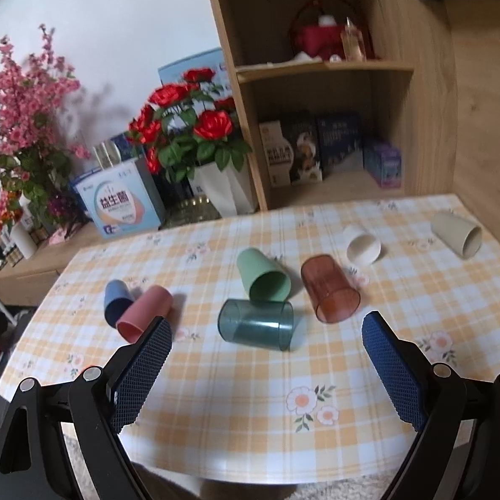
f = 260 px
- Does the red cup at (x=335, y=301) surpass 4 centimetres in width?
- yes
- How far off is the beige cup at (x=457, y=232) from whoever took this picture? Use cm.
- I'd estimate 38.8 centimetres.
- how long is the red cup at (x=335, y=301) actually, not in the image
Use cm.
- Best guess, 10.5 centimetres.
